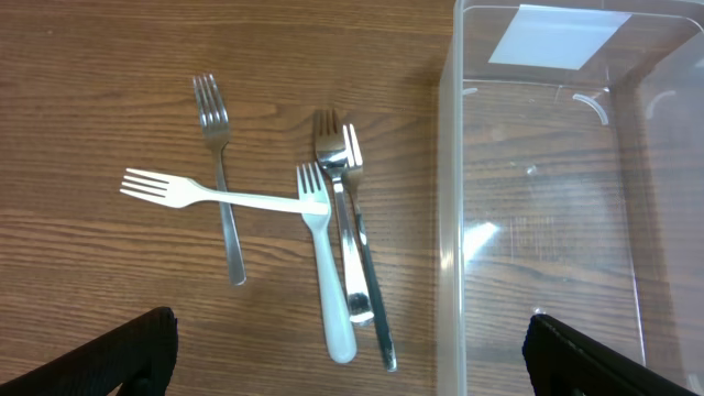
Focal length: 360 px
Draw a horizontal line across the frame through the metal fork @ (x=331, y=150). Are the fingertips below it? yes
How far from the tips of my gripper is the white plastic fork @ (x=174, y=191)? 26.2 cm
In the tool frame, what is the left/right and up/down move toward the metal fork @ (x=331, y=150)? 1.8 cm left / 2.5 cm down
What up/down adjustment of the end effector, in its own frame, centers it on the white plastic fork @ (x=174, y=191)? 5.6 cm down
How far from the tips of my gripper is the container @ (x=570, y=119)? 32.4 cm
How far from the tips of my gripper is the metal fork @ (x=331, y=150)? 22.6 cm
